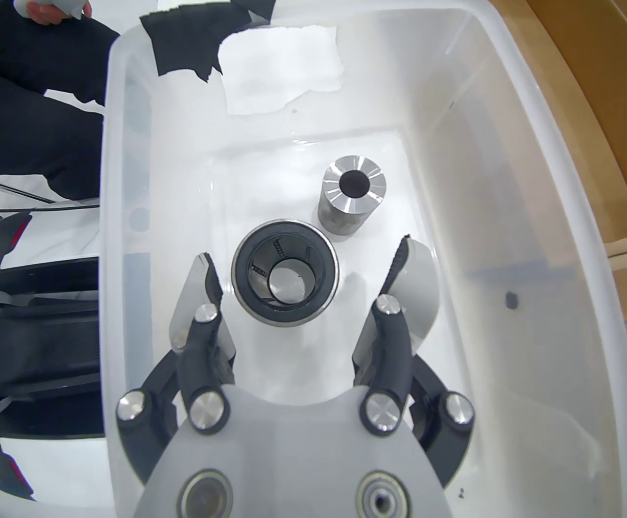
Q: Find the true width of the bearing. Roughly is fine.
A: 5 cm
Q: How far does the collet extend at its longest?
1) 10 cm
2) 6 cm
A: 2) 6 cm
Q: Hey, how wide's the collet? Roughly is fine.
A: 4 cm
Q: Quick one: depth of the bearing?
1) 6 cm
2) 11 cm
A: 2) 11 cm
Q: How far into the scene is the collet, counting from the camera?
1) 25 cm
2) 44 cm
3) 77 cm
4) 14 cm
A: 4) 14 cm
